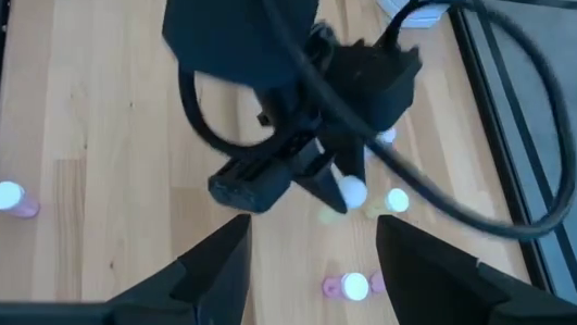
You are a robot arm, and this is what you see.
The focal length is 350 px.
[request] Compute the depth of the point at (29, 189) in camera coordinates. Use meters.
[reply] About 0.385 m.
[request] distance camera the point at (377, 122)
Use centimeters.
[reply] 21.1 cm or so.
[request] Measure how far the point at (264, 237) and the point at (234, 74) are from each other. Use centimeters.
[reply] About 27.9 cm apart.
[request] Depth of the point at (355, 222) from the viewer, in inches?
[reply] The depth is 17.3 in.
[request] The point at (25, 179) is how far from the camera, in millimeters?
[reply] Estimated at 387 mm.
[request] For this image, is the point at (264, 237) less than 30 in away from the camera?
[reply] Yes
